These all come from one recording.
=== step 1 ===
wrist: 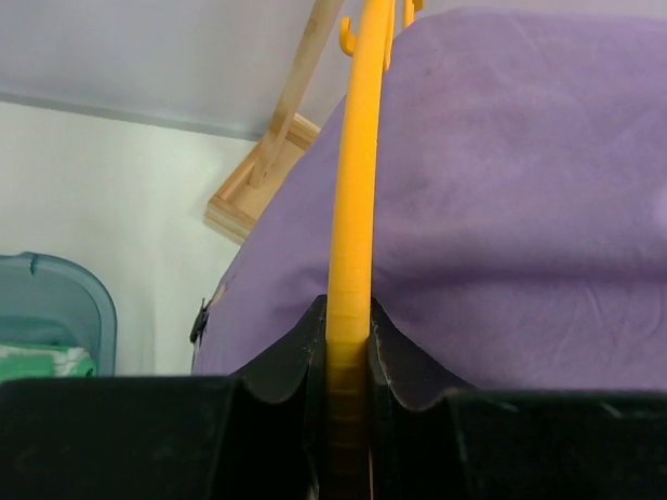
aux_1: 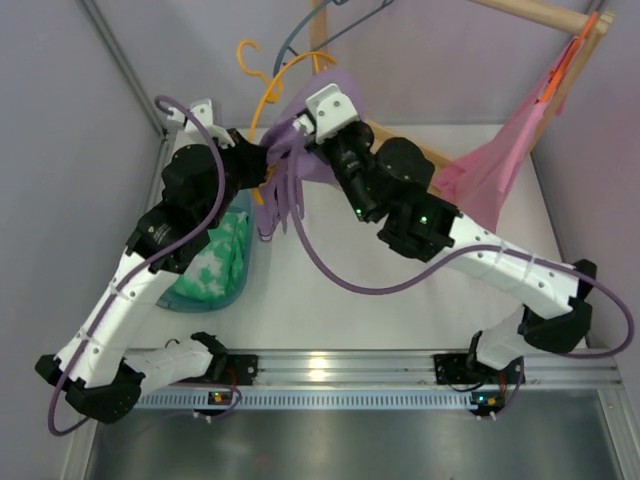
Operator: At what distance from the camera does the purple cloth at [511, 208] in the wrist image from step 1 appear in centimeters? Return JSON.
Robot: {"estimate_cm": 14.7}
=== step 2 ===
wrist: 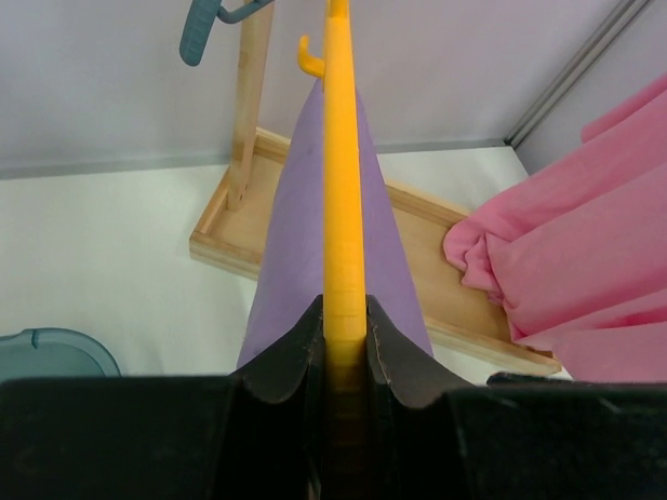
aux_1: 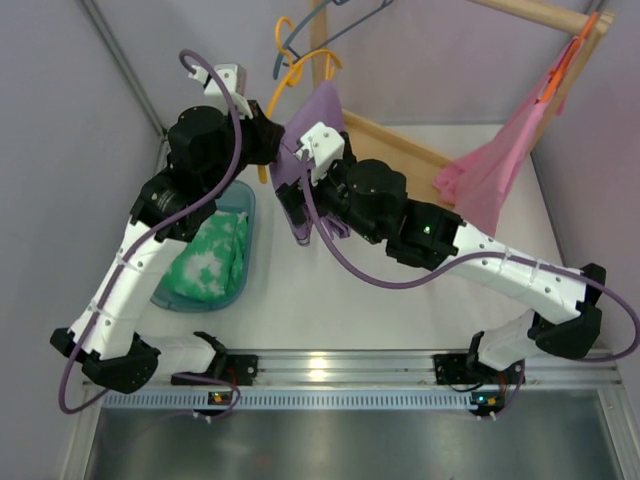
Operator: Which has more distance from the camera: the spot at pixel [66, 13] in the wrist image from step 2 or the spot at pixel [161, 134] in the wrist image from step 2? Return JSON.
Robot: {"estimate": "spot at pixel [161, 134] in the wrist image from step 2"}
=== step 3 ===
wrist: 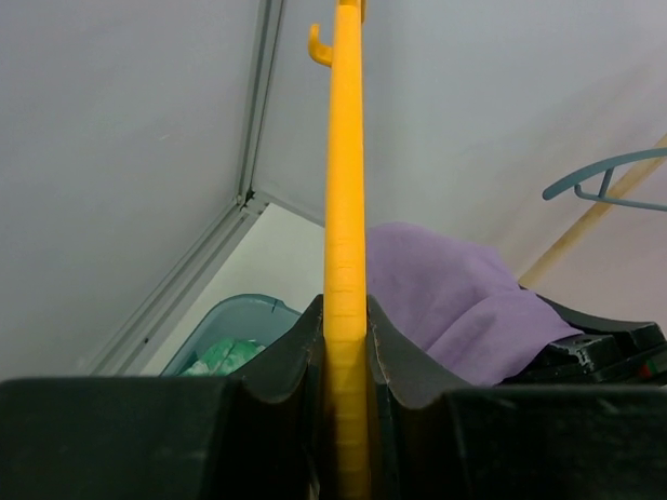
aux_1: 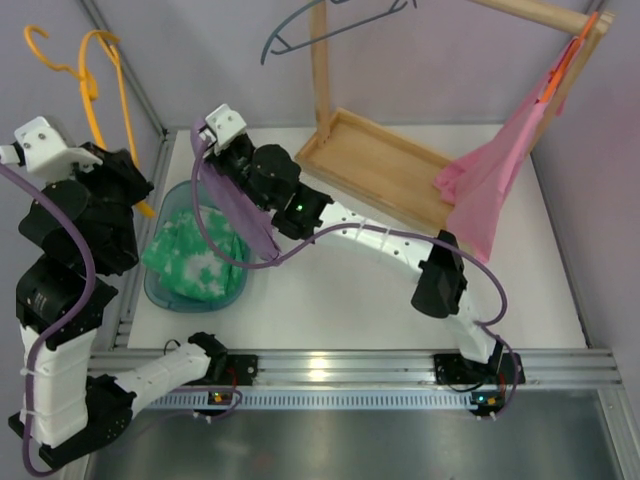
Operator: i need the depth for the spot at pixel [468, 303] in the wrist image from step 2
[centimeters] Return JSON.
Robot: {"estimate_cm": 68.8}
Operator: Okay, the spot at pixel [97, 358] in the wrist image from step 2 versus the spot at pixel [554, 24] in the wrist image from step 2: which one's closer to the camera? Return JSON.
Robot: {"estimate": "spot at pixel [97, 358] in the wrist image from step 2"}
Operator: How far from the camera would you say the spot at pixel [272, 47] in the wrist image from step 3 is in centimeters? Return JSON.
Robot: {"estimate_cm": 67.4}
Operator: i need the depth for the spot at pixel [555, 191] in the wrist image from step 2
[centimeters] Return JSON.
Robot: {"estimate_cm": 64.1}
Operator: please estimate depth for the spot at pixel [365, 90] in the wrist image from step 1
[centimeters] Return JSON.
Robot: {"estimate_cm": 12.8}
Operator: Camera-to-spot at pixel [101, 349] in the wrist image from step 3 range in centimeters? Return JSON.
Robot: {"estimate_cm": 64.7}
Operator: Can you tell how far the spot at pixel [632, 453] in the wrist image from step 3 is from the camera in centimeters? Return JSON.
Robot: {"estimate_cm": 3.0}
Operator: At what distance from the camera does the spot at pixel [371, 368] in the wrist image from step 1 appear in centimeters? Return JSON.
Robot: {"estimate_cm": 8.7}
